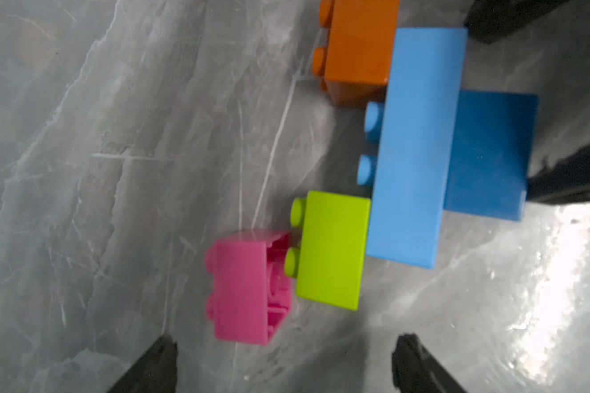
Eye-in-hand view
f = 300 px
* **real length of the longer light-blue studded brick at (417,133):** 6.3 cm
